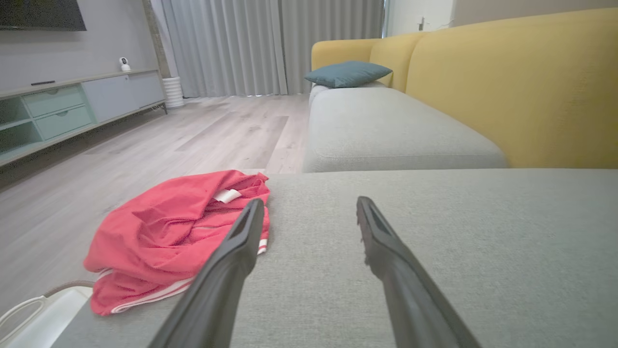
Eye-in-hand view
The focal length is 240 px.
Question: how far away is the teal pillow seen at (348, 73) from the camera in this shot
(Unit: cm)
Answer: ~161.8 centimeters.

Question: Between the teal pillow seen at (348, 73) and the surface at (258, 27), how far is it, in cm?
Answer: ~239.1 centimeters.

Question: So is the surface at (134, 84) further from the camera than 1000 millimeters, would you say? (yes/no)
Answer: Yes.

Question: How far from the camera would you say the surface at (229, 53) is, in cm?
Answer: ~344.3 centimeters.

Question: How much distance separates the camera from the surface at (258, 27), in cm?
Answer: ~325.7 centimeters.

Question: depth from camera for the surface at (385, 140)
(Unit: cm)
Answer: ~66.9 centimeters.

